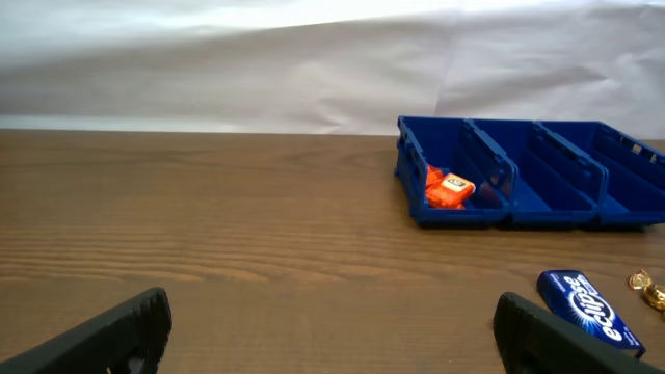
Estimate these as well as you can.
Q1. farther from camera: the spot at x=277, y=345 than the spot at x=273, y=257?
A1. no

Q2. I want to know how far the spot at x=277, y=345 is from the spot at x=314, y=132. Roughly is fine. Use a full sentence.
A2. The spot at x=277, y=345 and the spot at x=314, y=132 sit about 424 mm from each other.

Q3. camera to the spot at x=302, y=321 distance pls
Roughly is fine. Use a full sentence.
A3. In camera coordinates, the spot at x=302, y=321 has a depth of 286 mm.

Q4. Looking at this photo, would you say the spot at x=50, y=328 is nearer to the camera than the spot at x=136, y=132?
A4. yes

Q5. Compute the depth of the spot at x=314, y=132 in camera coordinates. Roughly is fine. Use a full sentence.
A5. In this image, the depth of the spot at x=314, y=132 is roughly 624 mm.

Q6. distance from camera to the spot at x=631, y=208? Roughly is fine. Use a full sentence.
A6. The distance from the camera to the spot at x=631, y=208 comes out to 423 mm.

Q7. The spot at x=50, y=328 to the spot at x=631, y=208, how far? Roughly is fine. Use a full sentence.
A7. The distance separating the spot at x=50, y=328 and the spot at x=631, y=208 is roughly 637 mm.

